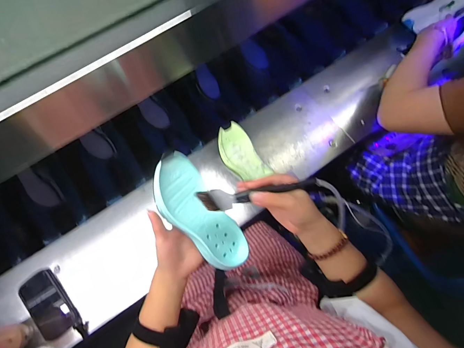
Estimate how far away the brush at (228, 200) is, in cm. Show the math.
Opposite edges: (198, 198), (317, 185)
Real size across the line of sight ~ 16.8 cm
Size in the image = sqrt((317 - 198)**2 + (198 - 185)**2) = 120 px
Focal length ~ 260 px
Depth = focal length * real size / size in the image = 260 * 16.8 / 120 = 36.4 cm
